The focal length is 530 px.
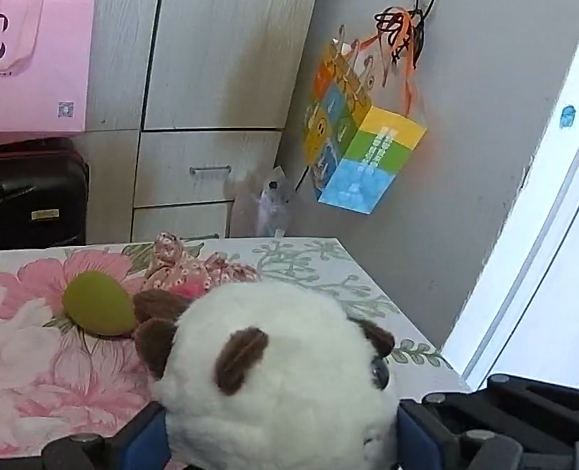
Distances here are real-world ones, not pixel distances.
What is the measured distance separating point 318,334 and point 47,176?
0.79m

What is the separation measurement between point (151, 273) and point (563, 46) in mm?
591

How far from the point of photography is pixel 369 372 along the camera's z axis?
0.14 m

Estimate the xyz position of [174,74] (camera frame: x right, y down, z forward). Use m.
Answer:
(-0.235, -0.337, 1.046)

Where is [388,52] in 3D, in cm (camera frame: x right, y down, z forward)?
(16.7, -31.4, 85.6)

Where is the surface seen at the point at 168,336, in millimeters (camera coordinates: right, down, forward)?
(-33, 28, 142)

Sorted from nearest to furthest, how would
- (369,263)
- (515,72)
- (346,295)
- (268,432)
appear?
(268,432) → (346,295) → (515,72) → (369,263)

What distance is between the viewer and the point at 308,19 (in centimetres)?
112.5

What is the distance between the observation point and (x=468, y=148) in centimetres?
76.4

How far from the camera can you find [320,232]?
1145 millimetres

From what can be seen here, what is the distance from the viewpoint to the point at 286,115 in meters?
1.24

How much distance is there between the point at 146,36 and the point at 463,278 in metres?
0.74

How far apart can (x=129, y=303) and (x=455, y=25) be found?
695 mm

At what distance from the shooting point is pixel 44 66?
0.77m

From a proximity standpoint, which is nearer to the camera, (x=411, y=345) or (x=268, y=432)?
(x=268, y=432)

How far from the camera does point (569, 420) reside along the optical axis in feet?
0.47

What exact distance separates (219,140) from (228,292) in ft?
3.52

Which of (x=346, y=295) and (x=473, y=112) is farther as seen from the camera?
(x=473, y=112)

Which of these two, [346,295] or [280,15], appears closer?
[346,295]

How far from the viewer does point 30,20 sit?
751 mm

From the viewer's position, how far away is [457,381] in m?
0.40

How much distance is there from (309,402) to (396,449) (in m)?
0.03

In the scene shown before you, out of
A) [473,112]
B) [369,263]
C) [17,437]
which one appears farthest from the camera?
[369,263]
